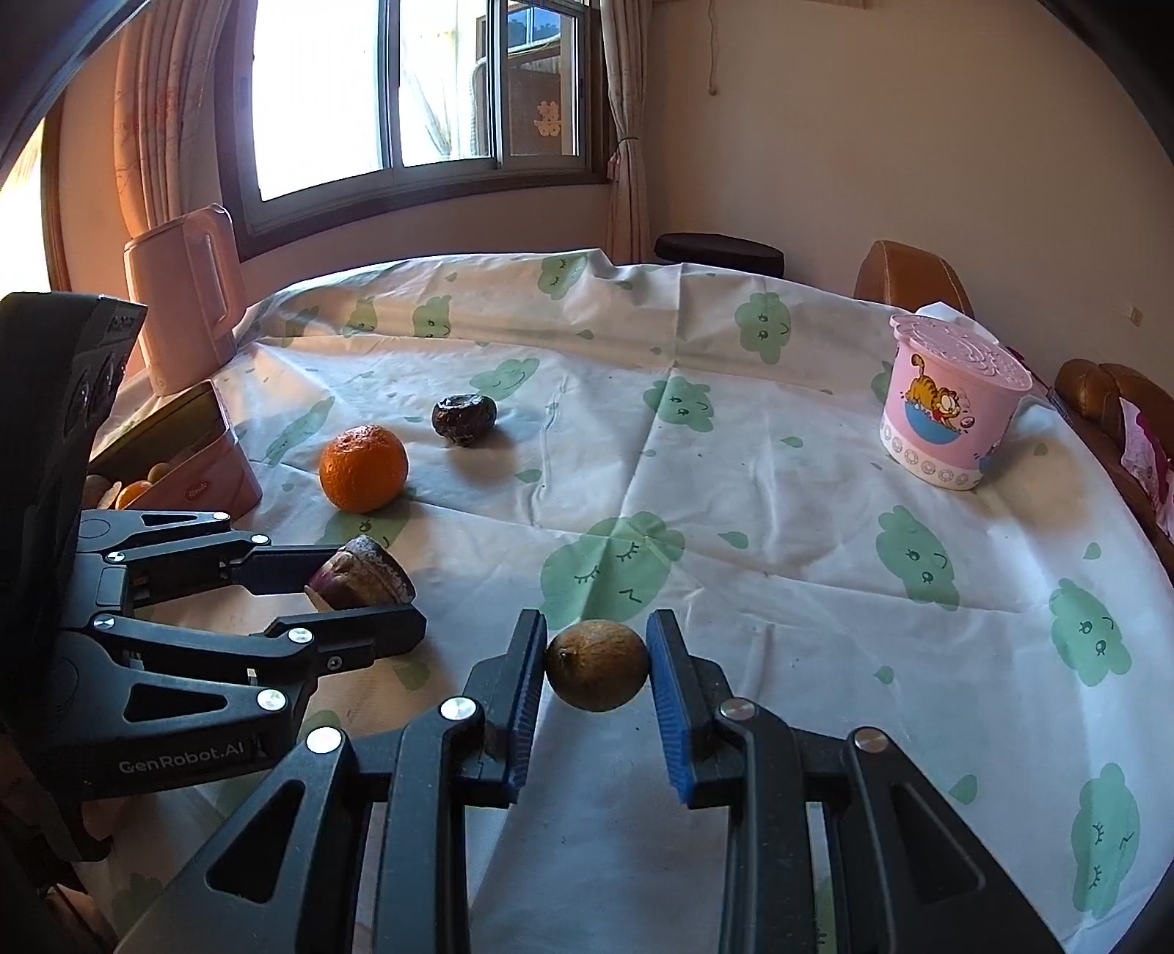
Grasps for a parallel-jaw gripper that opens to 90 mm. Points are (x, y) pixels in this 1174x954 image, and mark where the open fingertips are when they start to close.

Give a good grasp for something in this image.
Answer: [[417, 438], [516, 417]]

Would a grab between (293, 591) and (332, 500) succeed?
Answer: No

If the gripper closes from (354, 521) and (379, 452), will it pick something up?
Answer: Yes

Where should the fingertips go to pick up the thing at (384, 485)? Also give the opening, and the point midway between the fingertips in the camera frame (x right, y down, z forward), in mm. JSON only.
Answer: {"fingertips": [[316, 488], [426, 469]], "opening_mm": 63, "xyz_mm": [-115, -14, 211]}

